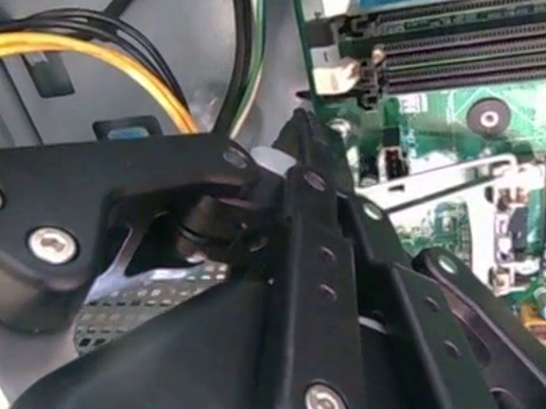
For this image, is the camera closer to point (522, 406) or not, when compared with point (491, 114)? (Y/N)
Y.
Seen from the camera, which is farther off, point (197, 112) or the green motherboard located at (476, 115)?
point (197, 112)
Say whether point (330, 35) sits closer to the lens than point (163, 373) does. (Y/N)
N.
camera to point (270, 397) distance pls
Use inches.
2.6
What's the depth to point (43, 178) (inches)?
3.2
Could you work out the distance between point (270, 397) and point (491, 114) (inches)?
4.6
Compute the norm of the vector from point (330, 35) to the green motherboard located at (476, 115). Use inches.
2.1
